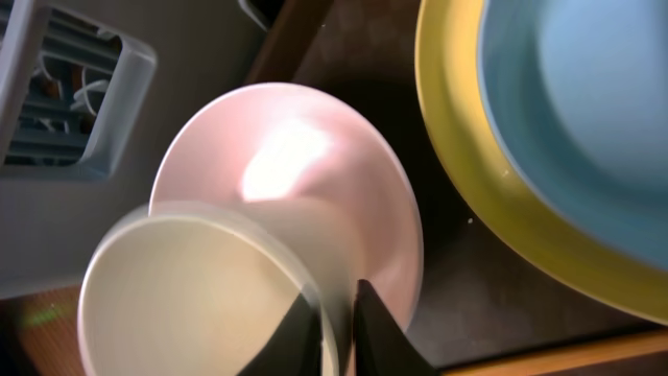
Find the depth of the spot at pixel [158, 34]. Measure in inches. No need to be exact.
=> 5 inches
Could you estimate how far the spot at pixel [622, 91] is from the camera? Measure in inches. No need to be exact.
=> 5 inches
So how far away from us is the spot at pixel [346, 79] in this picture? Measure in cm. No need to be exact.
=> 16 centimetres
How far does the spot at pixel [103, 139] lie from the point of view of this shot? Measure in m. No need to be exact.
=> 0.14 metres
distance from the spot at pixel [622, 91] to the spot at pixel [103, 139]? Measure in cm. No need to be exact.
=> 20 centimetres
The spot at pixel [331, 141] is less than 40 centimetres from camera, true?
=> yes
